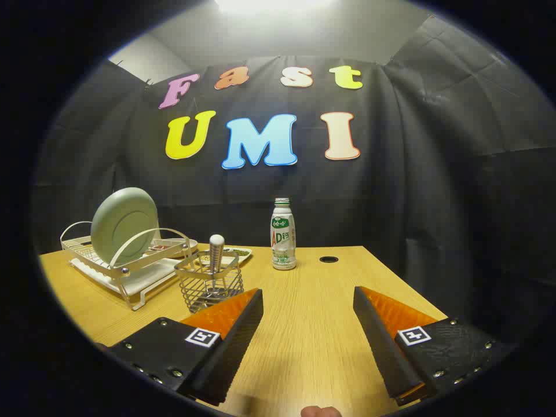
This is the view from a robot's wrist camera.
[request] I'd like the distance from the camera to the bottle near (282, 234).
[reply] 43.8 cm.
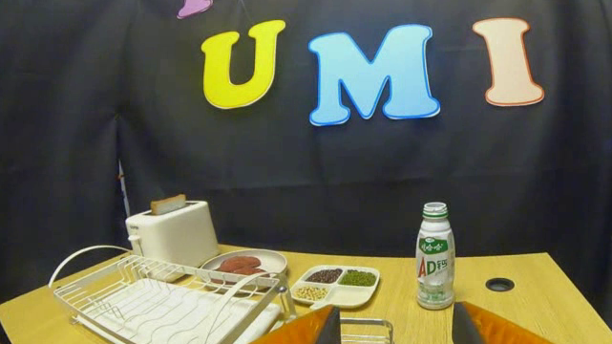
[request] I'd like the distance from the camera to the bottle near (434, 258).
[reply] 41.1 cm.
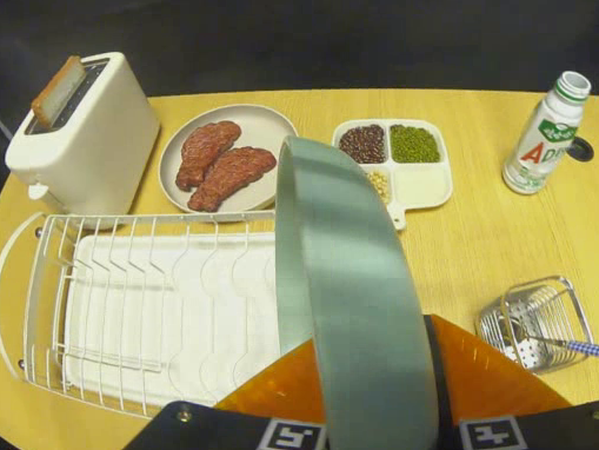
[request] I'd like the distance from the camera to point (585, 151).
[reply] 46.3 cm.
